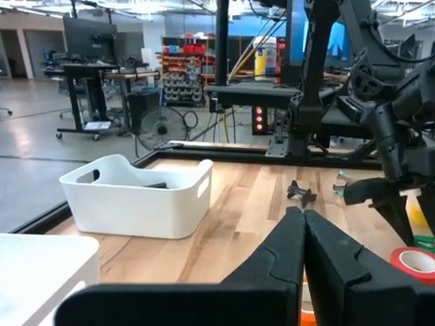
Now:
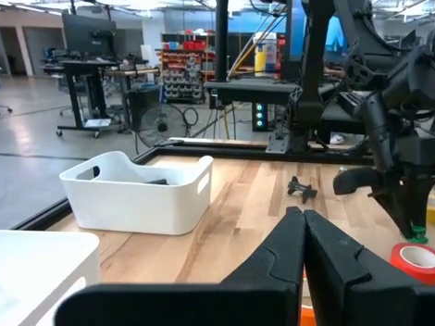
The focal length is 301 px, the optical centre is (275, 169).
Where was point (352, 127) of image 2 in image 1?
[351, 131]
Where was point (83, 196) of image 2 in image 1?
[83, 200]
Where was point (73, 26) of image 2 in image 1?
[74, 29]
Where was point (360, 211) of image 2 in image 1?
[359, 216]
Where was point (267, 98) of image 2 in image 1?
[267, 102]
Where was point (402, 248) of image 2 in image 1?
[401, 253]
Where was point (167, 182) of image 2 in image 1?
[166, 186]
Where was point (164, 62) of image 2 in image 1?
[164, 65]
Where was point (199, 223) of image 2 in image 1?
[199, 227]
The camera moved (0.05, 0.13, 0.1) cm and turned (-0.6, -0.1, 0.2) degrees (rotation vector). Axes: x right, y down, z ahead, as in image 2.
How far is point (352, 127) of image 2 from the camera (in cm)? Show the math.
In image 1: (351, 131)
Lens distortion: small
Corrected for the turn = (351, 131) rotated by (0.6, 0.1, -0.2) degrees = (352, 128)
Shift in y = 128 - 127 = 1 px, too small to triangulate
Estimated depth: about 106.0 cm
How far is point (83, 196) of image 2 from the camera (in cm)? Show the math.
In image 1: (83, 200)
Lens distortion: small
Corrected for the turn = (83, 200) rotated by (0.6, 0.1, -0.2) degrees = (84, 197)
Shift in x = 84 - 83 = 1 px, too small to triangulate
Estimated depth: about 43.3 cm
